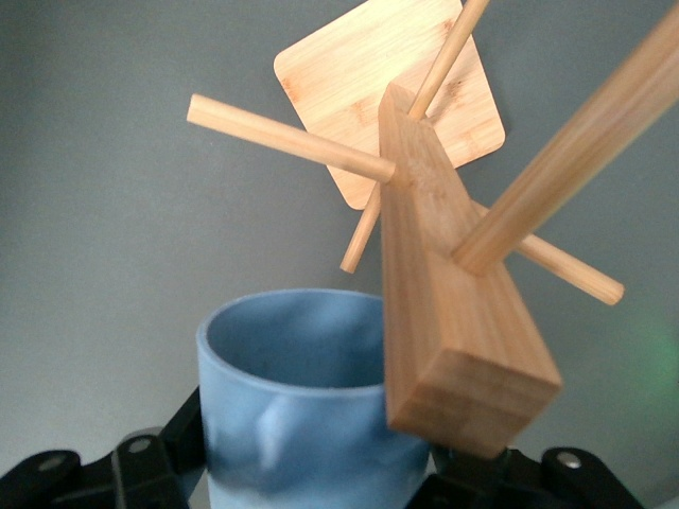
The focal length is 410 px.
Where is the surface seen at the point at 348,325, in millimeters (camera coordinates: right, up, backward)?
(2, -29, -175)

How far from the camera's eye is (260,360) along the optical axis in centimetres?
16.8

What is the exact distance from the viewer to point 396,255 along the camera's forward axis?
138mm

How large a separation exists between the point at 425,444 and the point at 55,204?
49.0cm

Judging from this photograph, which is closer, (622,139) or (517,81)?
(622,139)

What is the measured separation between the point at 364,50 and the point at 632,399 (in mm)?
557

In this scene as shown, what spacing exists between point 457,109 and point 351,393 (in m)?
0.329

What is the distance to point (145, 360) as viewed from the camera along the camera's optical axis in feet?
1.846

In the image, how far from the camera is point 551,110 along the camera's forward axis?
374 mm

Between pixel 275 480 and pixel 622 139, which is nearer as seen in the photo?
pixel 622 139

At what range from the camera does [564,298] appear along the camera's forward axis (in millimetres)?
473

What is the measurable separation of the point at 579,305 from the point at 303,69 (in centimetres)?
40.1

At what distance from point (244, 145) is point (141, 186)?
125 mm

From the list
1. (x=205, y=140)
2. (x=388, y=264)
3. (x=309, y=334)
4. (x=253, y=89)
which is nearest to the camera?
(x=388, y=264)

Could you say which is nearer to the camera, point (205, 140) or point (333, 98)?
point (333, 98)

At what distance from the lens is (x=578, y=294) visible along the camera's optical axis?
0.470m

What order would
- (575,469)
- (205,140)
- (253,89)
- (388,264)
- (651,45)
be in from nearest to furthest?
(651,45), (575,469), (388,264), (253,89), (205,140)

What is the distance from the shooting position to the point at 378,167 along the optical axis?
0.565 feet

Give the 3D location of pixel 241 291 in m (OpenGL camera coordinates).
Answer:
(-0.122, -0.042, -0.495)

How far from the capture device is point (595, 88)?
0.362 metres

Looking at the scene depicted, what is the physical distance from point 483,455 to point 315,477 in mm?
45

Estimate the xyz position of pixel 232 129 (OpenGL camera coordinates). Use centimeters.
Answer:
(-4.0, 4.6, -14.8)

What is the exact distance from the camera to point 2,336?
21.94 inches
